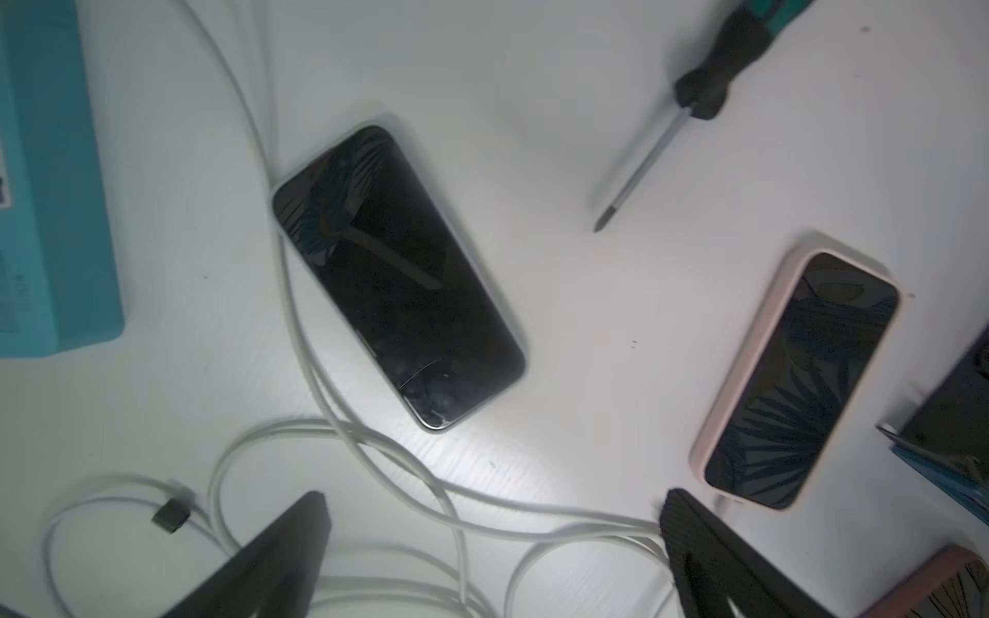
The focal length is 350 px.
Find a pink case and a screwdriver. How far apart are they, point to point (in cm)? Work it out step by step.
Pink case: pixel (795, 262), depth ≈ 20.2 cm
Screwdriver: pixel (750, 29), depth ≈ 15.9 cm
Gap across the image ≈ 11.2 cm
Depth gap = 20.2 - 15.9 = 4.3 cm
Distance = √(gap across the image² + depth gap²) = √(11.2² + 4.3²) = 12.0 cm
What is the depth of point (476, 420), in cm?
20.6
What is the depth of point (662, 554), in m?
0.233
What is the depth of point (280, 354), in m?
0.191
